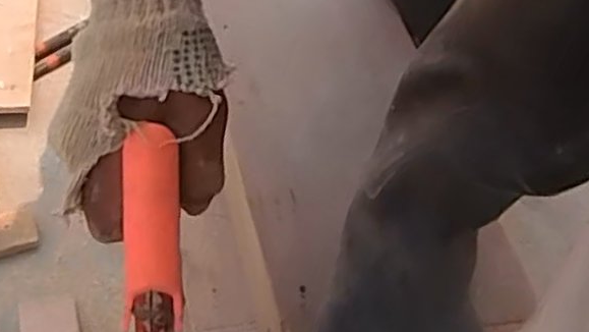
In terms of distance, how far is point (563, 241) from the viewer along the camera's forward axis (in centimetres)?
85.7

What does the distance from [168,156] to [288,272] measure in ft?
0.907

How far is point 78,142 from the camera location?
304 millimetres

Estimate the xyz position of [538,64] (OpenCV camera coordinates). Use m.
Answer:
(0.111, -0.048, 0.369)

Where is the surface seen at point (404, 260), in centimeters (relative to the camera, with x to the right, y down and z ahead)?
(6.2, 5.7, 44.2)

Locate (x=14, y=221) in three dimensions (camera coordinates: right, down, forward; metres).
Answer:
(-0.316, 0.062, 0.744)

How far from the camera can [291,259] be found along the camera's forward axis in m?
0.574

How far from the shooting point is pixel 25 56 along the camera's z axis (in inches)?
34.77

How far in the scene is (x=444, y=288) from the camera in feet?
1.495

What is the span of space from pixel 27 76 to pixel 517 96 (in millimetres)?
665

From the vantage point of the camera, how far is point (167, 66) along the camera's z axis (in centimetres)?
31.2

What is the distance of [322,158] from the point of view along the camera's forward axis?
0.632 m

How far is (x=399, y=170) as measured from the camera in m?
0.451

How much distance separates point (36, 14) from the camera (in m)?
0.932
